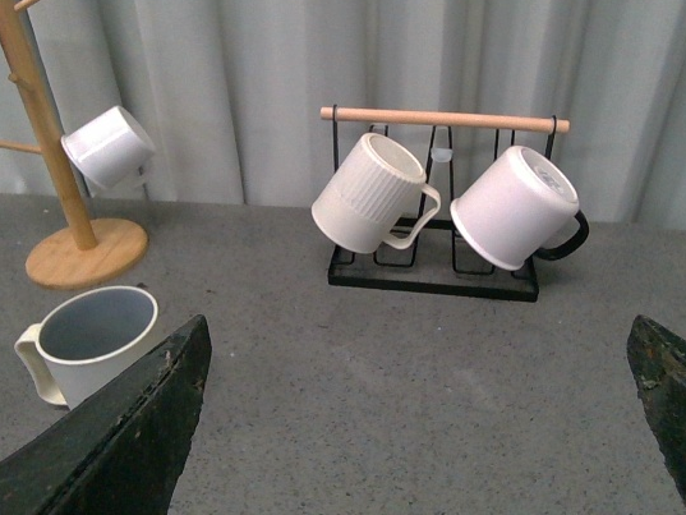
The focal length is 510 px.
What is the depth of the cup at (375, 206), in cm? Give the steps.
True size ~ 11.4 cm
Edges: (344, 248), (413, 156)
Size in the image = sqrt((413 - 344)**2 + (248 - 156)**2) = 115 px
Depth = focal length * true size / size in the image = 510 * 11.4 / 115 = 50.6 cm
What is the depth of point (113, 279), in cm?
56.7
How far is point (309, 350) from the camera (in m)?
0.475
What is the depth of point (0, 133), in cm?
67.3
